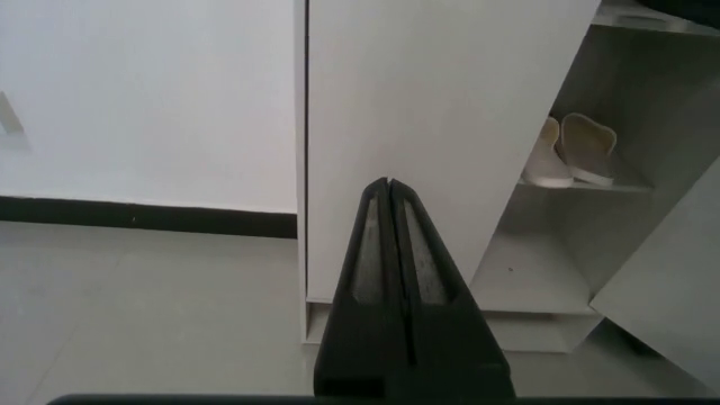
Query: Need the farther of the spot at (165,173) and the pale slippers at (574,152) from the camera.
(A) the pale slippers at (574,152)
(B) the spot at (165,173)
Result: (B)
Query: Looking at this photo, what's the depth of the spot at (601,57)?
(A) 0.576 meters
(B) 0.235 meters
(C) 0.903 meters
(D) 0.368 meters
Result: (A)
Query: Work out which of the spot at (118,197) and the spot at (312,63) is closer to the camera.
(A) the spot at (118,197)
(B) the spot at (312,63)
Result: (B)
